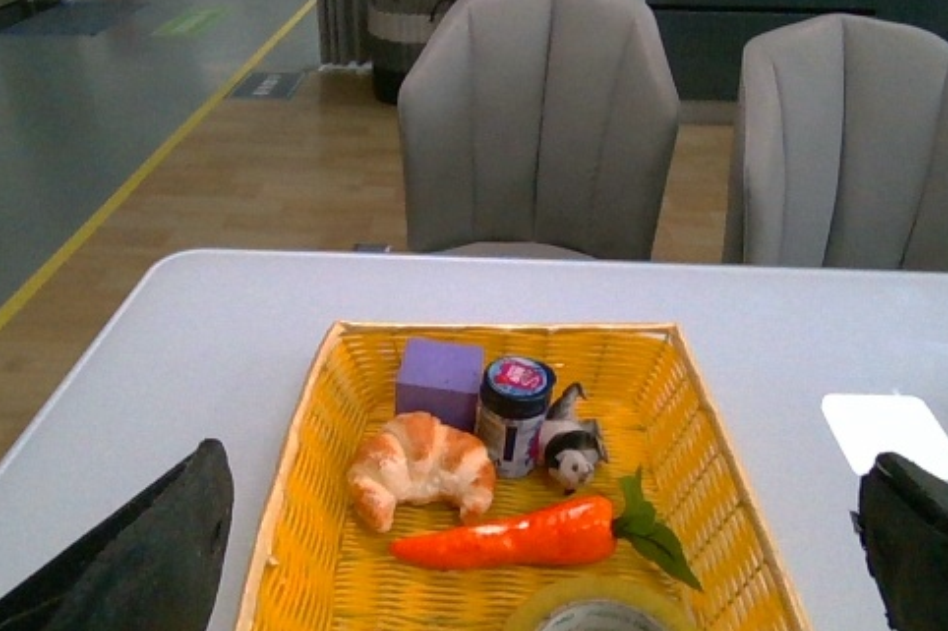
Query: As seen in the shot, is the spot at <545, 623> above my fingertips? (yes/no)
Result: no
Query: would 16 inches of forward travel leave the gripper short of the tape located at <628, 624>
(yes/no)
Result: no
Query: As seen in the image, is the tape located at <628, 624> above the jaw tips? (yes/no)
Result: no
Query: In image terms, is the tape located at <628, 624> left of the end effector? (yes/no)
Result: no
